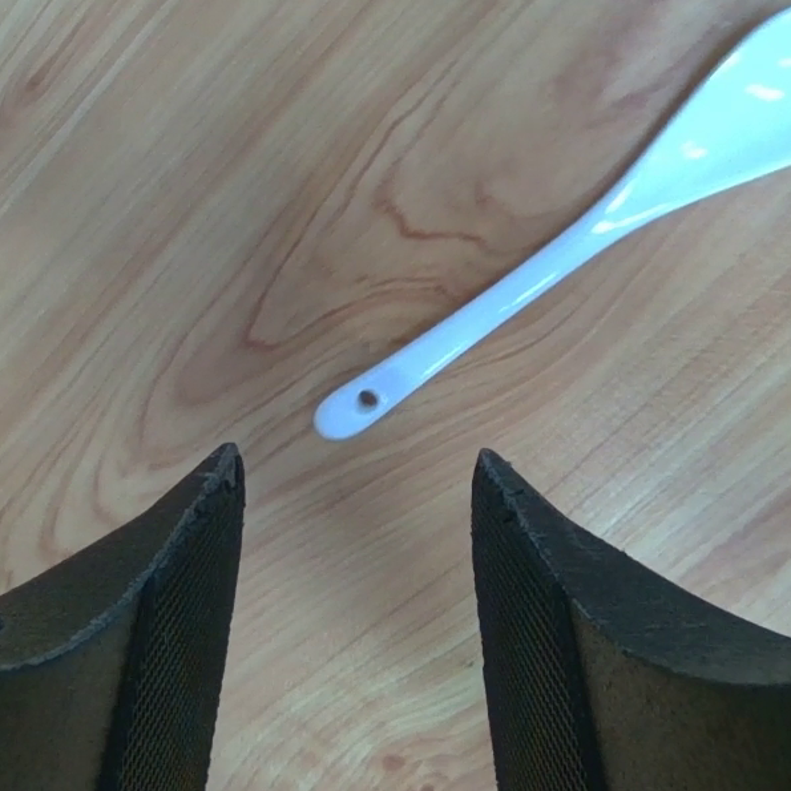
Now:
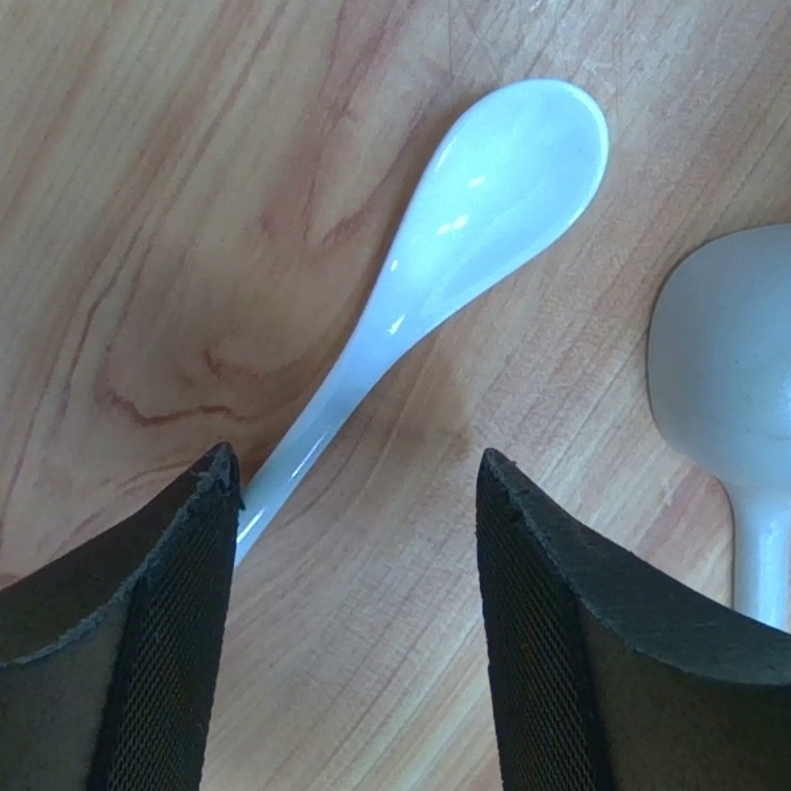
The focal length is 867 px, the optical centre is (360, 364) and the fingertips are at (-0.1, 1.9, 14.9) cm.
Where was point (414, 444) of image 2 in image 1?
[636, 312]
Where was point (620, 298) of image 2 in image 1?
out of view
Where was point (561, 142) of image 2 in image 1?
out of view
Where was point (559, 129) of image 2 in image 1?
out of view
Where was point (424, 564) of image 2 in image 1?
[612, 429]
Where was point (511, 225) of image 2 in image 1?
[777, 132]
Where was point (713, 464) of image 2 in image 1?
out of view
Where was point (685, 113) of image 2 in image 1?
out of view
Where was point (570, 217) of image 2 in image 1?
out of view
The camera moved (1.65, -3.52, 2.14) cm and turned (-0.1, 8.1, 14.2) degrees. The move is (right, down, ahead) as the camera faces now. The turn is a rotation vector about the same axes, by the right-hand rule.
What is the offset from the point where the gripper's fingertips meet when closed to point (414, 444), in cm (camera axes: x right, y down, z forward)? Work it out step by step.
In image 1: (636, 312)
Lens distortion: small
With the camera's turn undone = (636, 312) rotated by (0.1, -8.1, -14.2) degrees = (487, 263)
Disparity in y = 263 - 444 = -181 px
Pixels from centre = 263 - 364 = -101 px
Depth = (focal length * move down - pixels from centre * move ahead) / disparity = (867 * (-3.52) - (-101) * 2.14) / (-181) = (-3051.84 - (-216.14)) / (-181) = -2835.7 / (-181) = 15.7 cm
Right of the camera = (x - centre x) * depth / focal length = (414 - 360) * 15.7 / 867 = 1.0 cm
Down from the camera = (y - centre y) * depth / focal length = (444 - 364) * 15.7 / 867 = 1.4 cm
From the fingertips = (right, down, depth) - fingertips = (1.0, 1.4, 15.7) - (-0.1, 1.9, 14.9) = (1.1, -0.5, 0.8) cm
Between the fingers? maybe
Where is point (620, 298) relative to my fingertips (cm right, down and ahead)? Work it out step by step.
In image 1: out of view, so can't triangulate
Estimated depth: about 15.4 cm
Right of the camera = (x - centre x) * depth / focal length = (620 - 360) * 15.4 / 867 = 4.6 cm
Down from the camera = (y - centre y) * depth / focal length = (298 - 364) * 15.4 / 867 = -1.2 cm
From the fingertips = (right, down, depth) - fingertips = (4.6, -1.2, 15.4) - (-0.1, 1.9, 14.9) = (4.7, -3.1, 0.5) cm
Between the fingers? no
